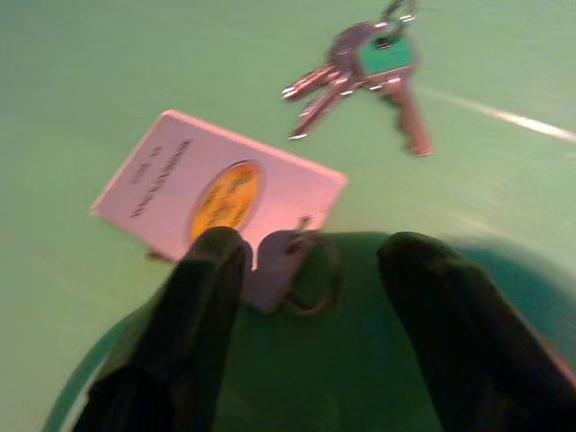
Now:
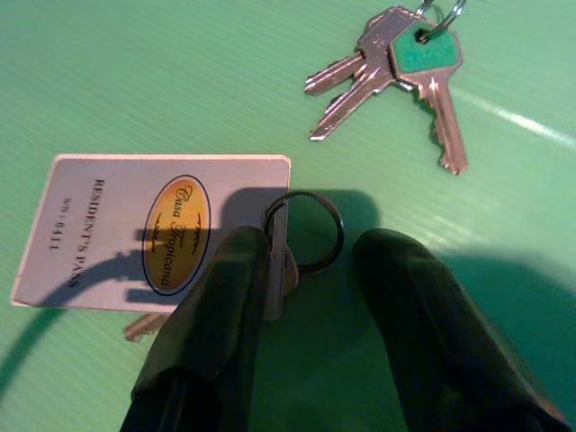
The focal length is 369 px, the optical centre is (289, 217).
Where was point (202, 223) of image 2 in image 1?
moved
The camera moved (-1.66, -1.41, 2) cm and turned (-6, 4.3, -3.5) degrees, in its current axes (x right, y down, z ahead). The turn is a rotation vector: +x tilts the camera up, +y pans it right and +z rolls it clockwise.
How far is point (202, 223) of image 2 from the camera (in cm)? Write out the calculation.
Match in image 1: it moved, so can't triangulate
Depth by eye ≈ 11.9 cm
